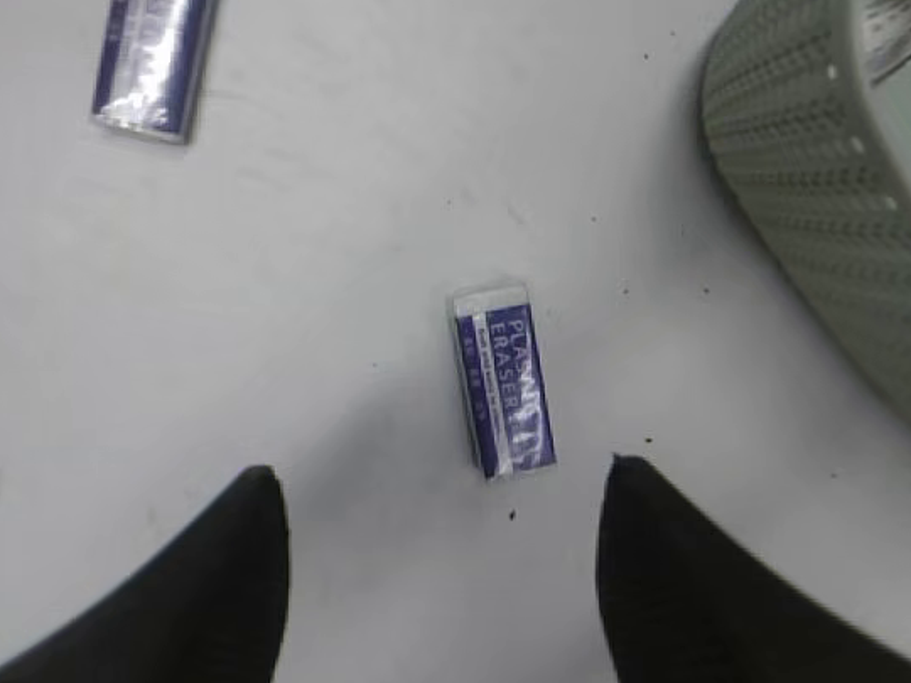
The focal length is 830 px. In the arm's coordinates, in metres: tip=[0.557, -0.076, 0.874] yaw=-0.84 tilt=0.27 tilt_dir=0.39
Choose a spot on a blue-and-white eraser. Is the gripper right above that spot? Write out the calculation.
Blue-and-white eraser: pixel (493, 319)
Spot straight below the gripper: (406, 384)
Error right in the image ≈ 0.022 m
Error up in the image ≈ 0.018 m
Image right, in the arm's axes = (cos(yaw), sin(yaw)) = (cos(-0.84), sin(-0.84)) = (0.667, -0.745)
Image up, in the arm's axes = (-sin(yaw), cos(yaw)) = (0.745, 0.667)
Move = error right * image right + error up * image up = 0.022 * (0.667, -0.745) + 0.018 * (0.745, 0.667) = (0.028, -0.004) m
Goal = tip + move = (0.557, -0.076) + (0.028, -0.004) = (0.585, -0.080) m
Distance to move = sqrt(0.028^2 + (-0.004)^2) = 0.028 m
Lined up (within 0.02 m)? 0.028 >= 0.02, so no
